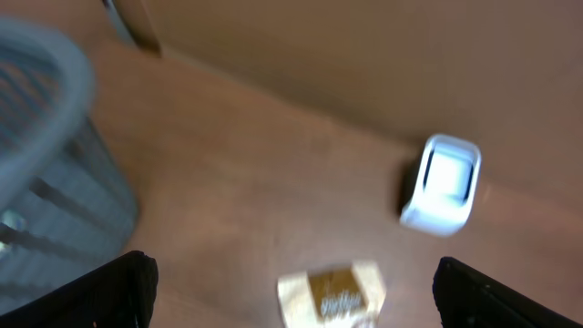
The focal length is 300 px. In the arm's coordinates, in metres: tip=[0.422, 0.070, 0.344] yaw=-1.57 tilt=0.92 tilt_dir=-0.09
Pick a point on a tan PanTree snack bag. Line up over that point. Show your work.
Tan PanTree snack bag: pixel (332, 299)
Where the gripper would land: (260, 301)
Offset right in the picture ≈ 0.099 m
Offset up in the picture ≈ 0.004 m
Picture right, in the arm's axes = (cos(yaw), sin(yaw)) = (cos(-1.57), sin(-1.57)) = (0.001, -1.000)
Picture up, in the arm's axes = (-sin(yaw), cos(yaw)) = (1.000, 0.001)
Move = offset right × picture right + offset up × picture up = 0.099 × (0.001, -1.000) + 0.004 × (1.000, 0.001) = (0.004, -0.099) m
Goal = tip + move = (0.422, 0.070) + (0.004, -0.099) = (0.426, -0.029) m
Distance to move = √(0.004² + (-0.099)²) = 0.099 m
Lined up already (within 0.02 m)? 0.099 ≥ 0.02, so no
